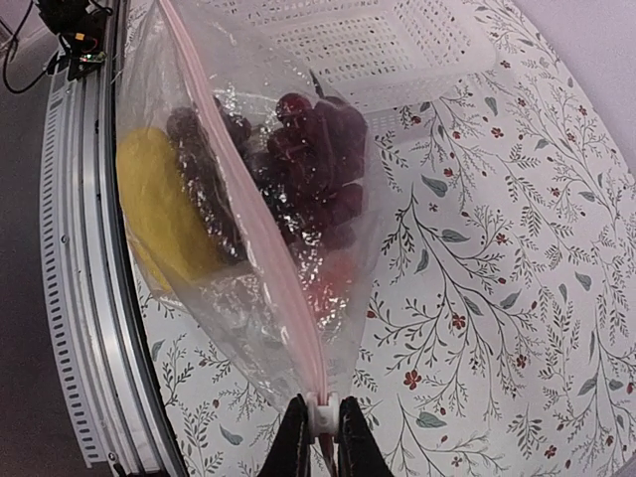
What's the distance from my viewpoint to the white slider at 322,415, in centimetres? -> Roughly 8.1 centimetres.
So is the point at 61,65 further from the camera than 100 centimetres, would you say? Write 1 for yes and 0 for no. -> 0
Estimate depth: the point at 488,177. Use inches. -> Roughly 14.3 inches.
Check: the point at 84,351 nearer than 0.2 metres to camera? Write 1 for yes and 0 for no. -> 0
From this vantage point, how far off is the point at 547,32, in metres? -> Roughly 0.434 metres.
